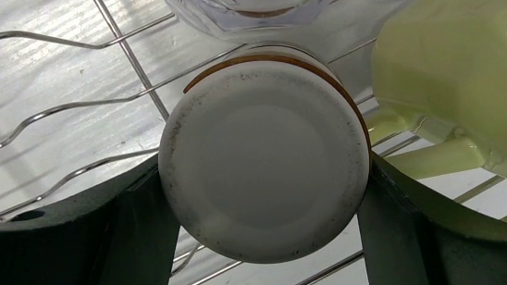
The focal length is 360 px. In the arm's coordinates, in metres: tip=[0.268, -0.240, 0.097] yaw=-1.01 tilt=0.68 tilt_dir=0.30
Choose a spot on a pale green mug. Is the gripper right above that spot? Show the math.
Pale green mug: at (481, 88)
Spot straight below the gripper: (272, 151)
Offset right in the picture ≈ 0.069 m
Offset up in the picture ≈ 0.030 m
Picture right, in the arm's axes = (cos(yaw), sin(yaw)) = (cos(-1.01), sin(-1.01)) = (0.532, -0.847)
Picture up, in the arm's axes = (-sin(yaw), cos(yaw)) = (0.847, 0.532)
Move = offset right × picture right + offset up × picture up = 0.069 × (0.532, -0.847) + 0.030 × (0.847, 0.532) = (0.062, -0.042) m
New position = tip + move = (0.268, -0.240) + (0.062, -0.042) = (0.330, -0.282) m
Distance to move = √(0.062² + (-0.042)²) = 0.075 m
Lined up (within 0.02 m)? 0.075 ≥ 0.02, so no
